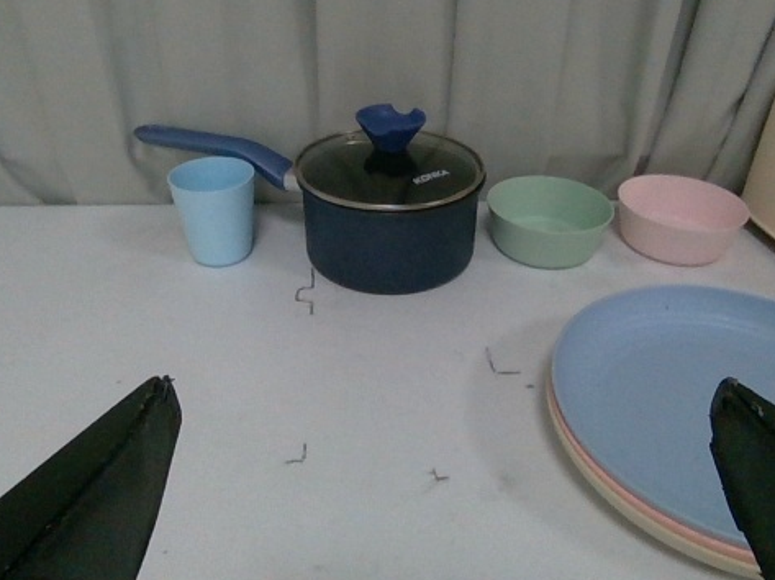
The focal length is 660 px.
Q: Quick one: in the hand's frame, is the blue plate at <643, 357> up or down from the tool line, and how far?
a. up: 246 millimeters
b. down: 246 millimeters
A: b. down: 246 millimeters
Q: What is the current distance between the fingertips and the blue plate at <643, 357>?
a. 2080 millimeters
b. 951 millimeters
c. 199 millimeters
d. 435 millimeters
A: d. 435 millimeters
